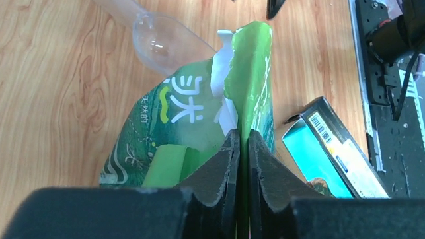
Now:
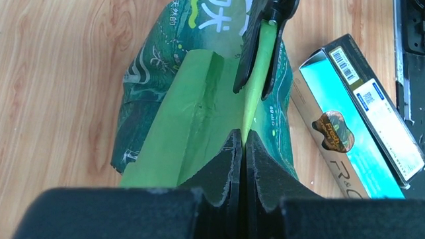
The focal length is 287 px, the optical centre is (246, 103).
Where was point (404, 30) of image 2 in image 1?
[368, 83]
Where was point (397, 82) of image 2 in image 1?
[367, 134]
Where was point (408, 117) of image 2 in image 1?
[380, 168]
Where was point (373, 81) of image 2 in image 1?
[349, 141]
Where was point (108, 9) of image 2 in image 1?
[78, 88]
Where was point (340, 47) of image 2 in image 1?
[316, 111]
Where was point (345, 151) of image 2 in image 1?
hidden
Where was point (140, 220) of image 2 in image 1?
on the gripper
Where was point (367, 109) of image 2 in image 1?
[346, 170]
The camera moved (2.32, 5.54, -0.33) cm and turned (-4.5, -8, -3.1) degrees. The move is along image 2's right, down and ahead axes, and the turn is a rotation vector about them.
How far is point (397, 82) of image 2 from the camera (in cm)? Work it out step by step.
Same point in image 1: (367, 134)
Lens distortion: small
Corrected for the turn = (367, 134) rotated by (4.5, 8, 3.1) degrees = (415, 121)
Shift in y = 121 − 82 = 39 px
Pixels from centre = 121 − 103 = 18 px
Depth = (focal length × move down − pixels from centre × move ahead) / shift = (287 × 5.54 − 18 × (-0.33)) / 39 = (1589.98 − (-5.94)) / 39 = 1595.92 / 39 = 40.9 cm
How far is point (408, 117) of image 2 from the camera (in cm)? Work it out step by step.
Same point in image 1: (380, 168)
Lens distortion: small
Corrected for the turn = (380, 168) rotated by (4.5, 8, 3.1) degrees = (426, 157)
Shift in y = 157 − 117 = 40 px
Pixels from centre = 157 − 103 = 54 px
Depth = (focal length × move down − pixels from centre × move ahead) / shift = (287 × 5.54 − 54 × (-0.33)) / 40 = (1589.98 − (-17.82)) / 40 = 1607.8 / 40 = 40.2 cm
